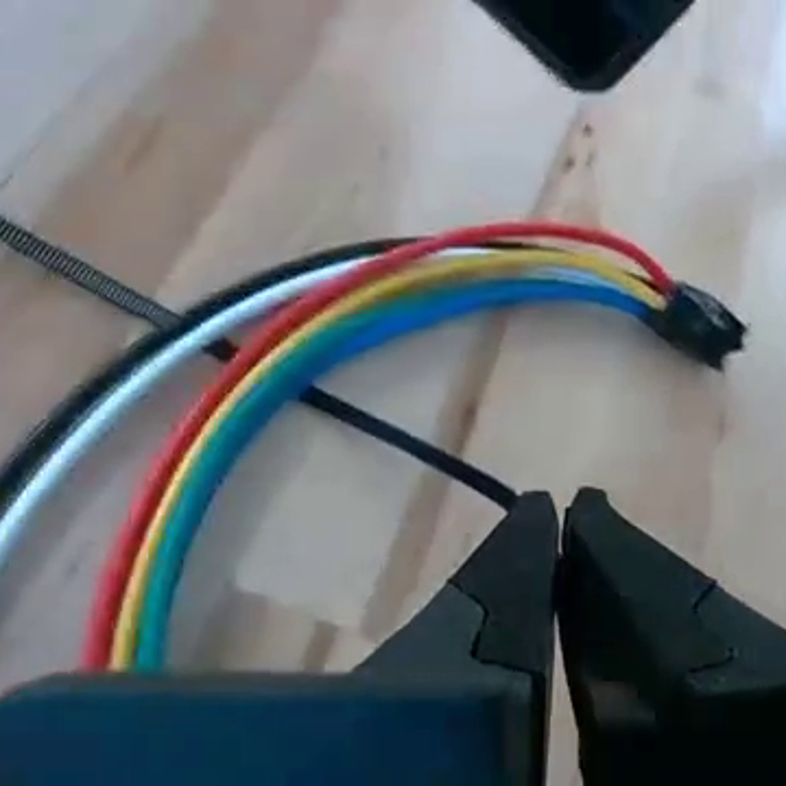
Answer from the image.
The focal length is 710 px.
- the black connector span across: 2.2 centimetres.
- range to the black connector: 24.3 centimetres.
